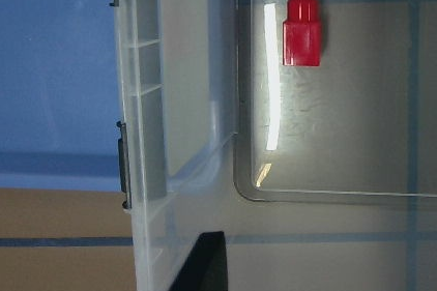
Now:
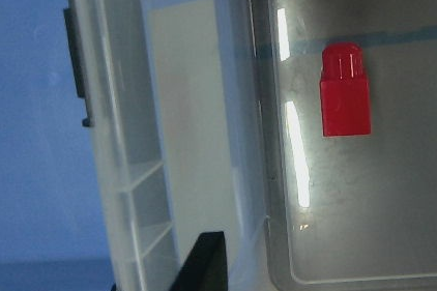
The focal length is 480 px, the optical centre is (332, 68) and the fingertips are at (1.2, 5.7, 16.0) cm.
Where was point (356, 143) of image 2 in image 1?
[310, 79]
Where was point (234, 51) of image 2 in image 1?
out of view
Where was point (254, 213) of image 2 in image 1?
[224, 127]
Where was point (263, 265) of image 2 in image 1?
[229, 172]
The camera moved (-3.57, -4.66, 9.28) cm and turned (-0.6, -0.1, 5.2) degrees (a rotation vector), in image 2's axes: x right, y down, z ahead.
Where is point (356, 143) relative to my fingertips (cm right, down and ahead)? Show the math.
In image 1: (310, 79)
Lens distortion: small
Corrected for the turn = (310, 79) rotated by (0.6, 0.1, -5.2) degrees = (312, 76)
Parallax in y = 76 - 143 = -67 px
Pixels from centre = 76 - 68 = 8 px
Depth = (focal length * move down - pixels from centre * move ahead) / parallax = (480 * (-4.66) - 8 * 9.28) / (-67) = (-2236.8 - 74.24) / (-67) = -2311.04 / (-67) = 34.5 cm
Right of the camera = (x - centre x) * depth / focal length = (356 - 332) * 34.5 / 480 = 1.7 cm
Down from the camera = (y - centre y) * depth / focal length = (143 - 68) * 34.5 / 480 = 5.4 cm
Offset = (right, down, depth) - fingertips = (1.7, 5.4, 34.5) - (1.2, 5.7, 16.0) = (0.5, -0.3, 18.5) cm
Between the fingers? no
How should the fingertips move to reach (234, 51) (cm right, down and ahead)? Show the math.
In image 1: out of view, so can't triangulate
Depth by eye ≈ 30.2 cm
Right of the camera = (x - centre x) * depth / focal length = (234 - 332) * 30.2 / 480 = -6.2 cm
Down from the camera = (y - centre y) * depth / focal length = (51 - 68) * 30.2 / 480 = -1.1 cm
Offset = (right, down, depth) - fingertips = (-6.2, -1.1, 30.2) - (1.2, 5.7, 16.0) = (-7.4, -6.8, 14.2) cm
Between the fingers? no
